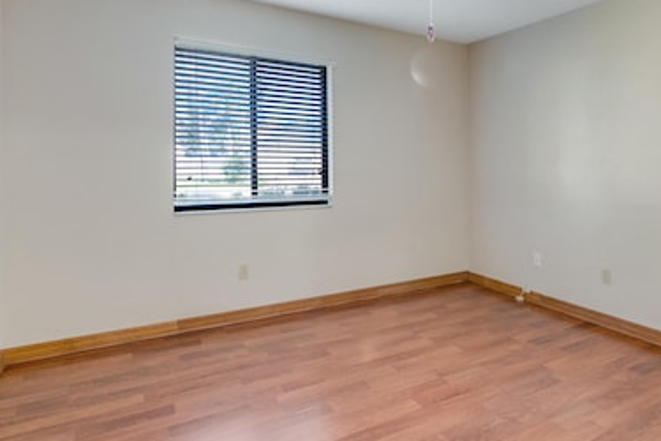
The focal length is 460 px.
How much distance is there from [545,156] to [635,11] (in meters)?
1.25

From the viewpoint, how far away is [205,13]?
130 inches

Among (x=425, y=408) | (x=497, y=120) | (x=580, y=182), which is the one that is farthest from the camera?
(x=497, y=120)

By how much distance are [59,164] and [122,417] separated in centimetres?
157

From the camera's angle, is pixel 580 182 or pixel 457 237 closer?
pixel 580 182

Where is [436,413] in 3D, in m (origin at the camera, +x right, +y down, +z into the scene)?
(0.53, 0.92, 2.24)

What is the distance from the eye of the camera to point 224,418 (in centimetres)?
234

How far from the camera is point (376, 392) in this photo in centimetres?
248

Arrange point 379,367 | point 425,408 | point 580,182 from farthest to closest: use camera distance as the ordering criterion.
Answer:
point 580,182 → point 379,367 → point 425,408

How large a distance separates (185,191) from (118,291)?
773 millimetres

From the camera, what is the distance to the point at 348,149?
3902 mm

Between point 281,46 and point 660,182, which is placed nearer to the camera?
point 660,182

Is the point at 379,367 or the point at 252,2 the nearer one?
the point at 379,367

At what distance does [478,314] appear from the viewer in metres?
3.60

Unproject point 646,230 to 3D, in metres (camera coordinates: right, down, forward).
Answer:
(2.20, 0.07, 2.90)

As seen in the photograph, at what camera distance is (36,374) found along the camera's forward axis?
2.92 metres

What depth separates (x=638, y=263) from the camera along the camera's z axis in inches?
117

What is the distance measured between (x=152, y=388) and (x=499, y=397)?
6.00ft

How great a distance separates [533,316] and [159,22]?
3.48 metres

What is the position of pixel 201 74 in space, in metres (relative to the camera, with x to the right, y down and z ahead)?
(-0.90, -1.07, 3.40)

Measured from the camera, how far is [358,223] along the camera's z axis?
13.2ft

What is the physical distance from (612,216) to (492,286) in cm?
144

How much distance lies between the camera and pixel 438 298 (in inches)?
160
